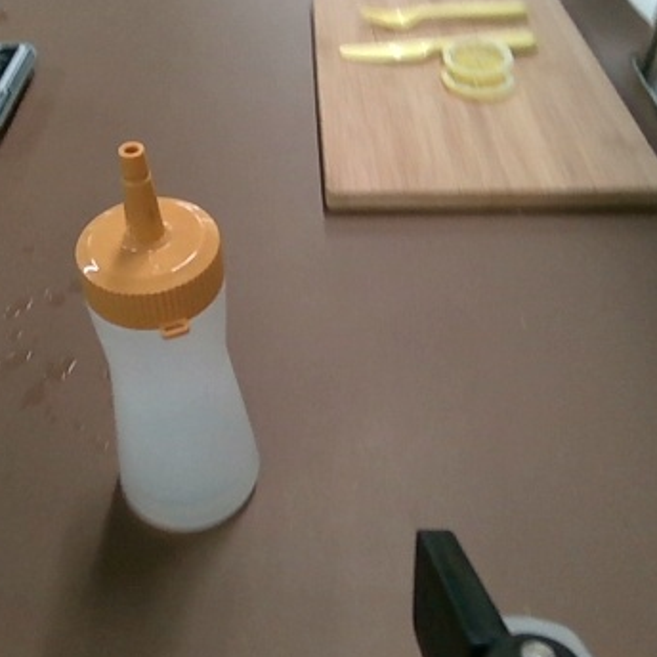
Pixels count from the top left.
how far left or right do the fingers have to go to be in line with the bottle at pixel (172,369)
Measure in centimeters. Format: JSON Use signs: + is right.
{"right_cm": -1.9}
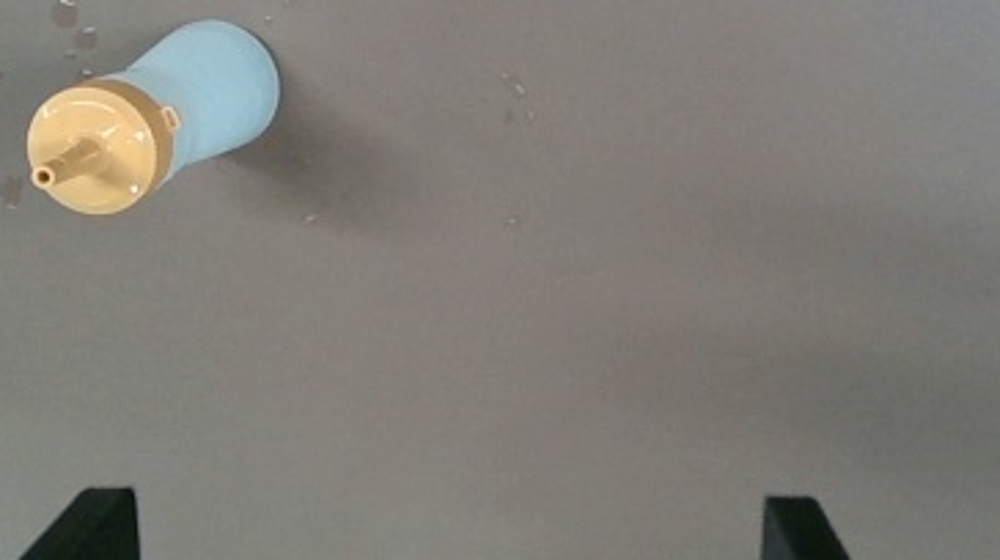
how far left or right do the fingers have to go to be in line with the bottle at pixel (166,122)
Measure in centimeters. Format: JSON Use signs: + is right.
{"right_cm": -13.5}
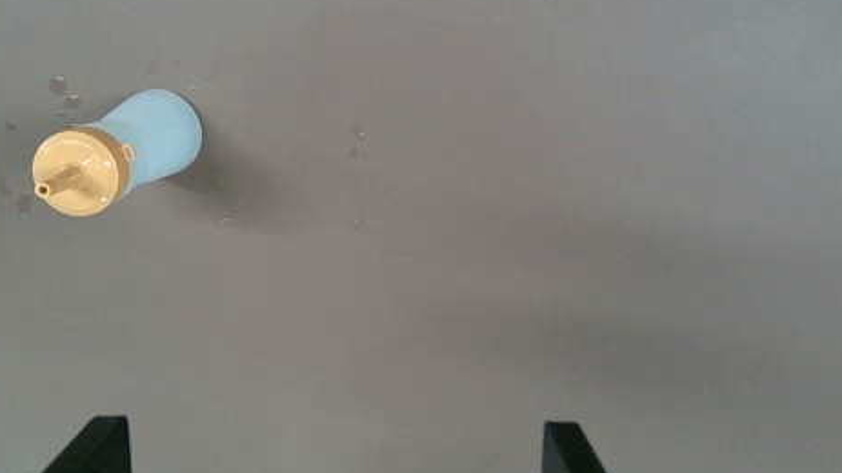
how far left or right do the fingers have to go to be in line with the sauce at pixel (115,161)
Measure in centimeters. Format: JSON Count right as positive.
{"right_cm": -15.0}
